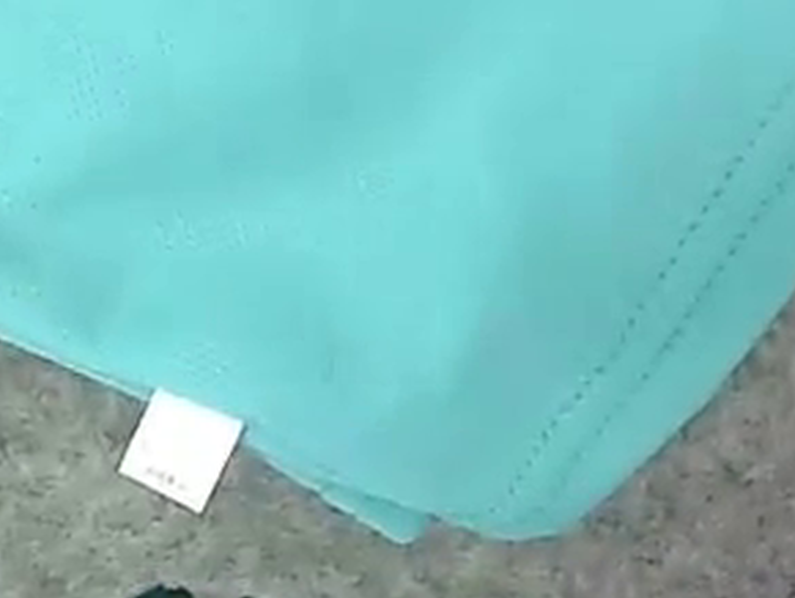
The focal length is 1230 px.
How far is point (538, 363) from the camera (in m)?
0.19
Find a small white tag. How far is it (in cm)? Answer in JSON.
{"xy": [182, 451], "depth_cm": 20.2}
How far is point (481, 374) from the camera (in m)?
0.19
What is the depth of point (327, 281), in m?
0.19
